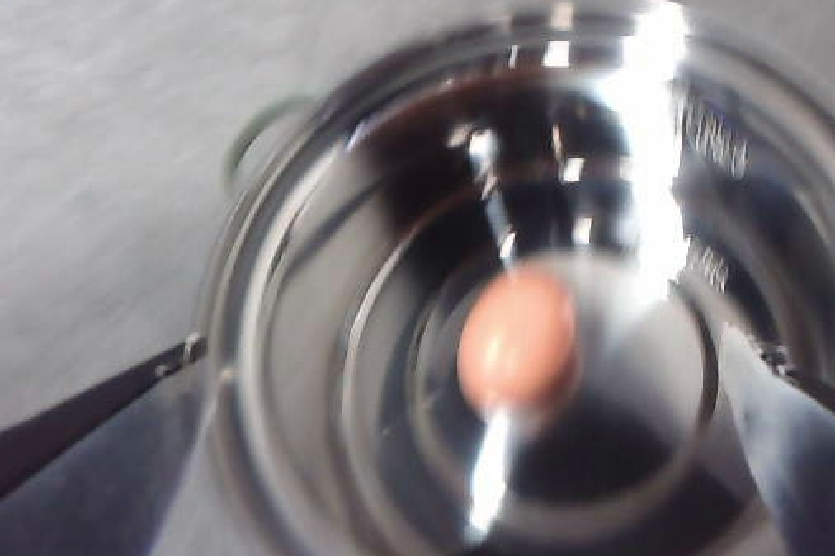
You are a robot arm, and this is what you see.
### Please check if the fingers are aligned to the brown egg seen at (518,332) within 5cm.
Nope.

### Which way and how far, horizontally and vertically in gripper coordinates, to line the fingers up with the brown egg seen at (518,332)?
1.7cm to the right, then 7.3cm down.

